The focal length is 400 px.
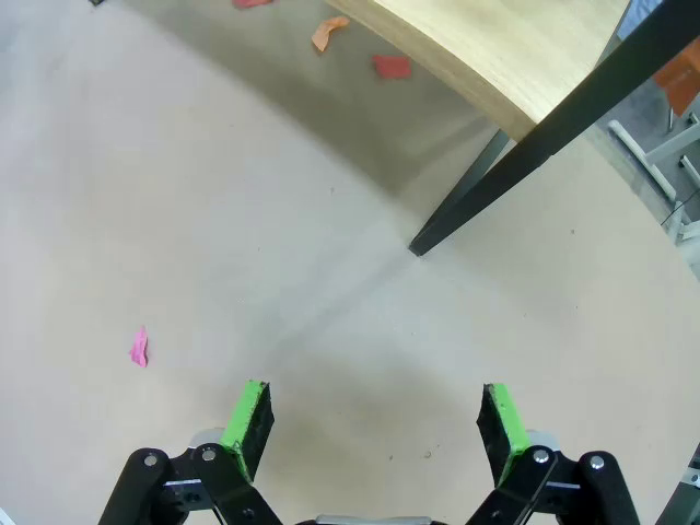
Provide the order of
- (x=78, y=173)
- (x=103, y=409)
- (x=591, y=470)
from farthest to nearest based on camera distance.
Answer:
1. (x=78, y=173)
2. (x=103, y=409)
3. (x=591, y=470)

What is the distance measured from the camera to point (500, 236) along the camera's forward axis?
0.28 metres

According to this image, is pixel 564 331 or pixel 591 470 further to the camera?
pixel 564 331

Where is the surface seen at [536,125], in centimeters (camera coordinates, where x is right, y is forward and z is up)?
(6.0, 11.1, 4.7)

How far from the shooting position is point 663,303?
0.29 m

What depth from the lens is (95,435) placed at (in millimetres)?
222

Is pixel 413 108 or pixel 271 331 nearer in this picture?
pixel 271 331

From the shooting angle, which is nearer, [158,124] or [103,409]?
[103,409]

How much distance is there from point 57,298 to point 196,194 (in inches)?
5.20

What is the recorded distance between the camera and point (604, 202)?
0.30 meters

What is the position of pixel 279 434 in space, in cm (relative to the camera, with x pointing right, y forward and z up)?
(-4.5, 23.9, -10.6)

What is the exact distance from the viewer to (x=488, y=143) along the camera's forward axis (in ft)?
0.95

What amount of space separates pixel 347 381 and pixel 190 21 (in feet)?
1.06

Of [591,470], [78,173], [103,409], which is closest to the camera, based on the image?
[591,470]

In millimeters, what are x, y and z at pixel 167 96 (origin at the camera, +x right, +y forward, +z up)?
(-142, 266, 137)

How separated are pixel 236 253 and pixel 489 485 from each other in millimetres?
246

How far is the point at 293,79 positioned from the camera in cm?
28.0

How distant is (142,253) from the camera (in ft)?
0.81

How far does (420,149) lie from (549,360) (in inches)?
7.39

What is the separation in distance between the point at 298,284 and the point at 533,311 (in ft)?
0.57

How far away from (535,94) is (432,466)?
237 mm

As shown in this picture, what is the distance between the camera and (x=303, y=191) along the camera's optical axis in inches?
10.48

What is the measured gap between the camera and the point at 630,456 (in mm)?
266
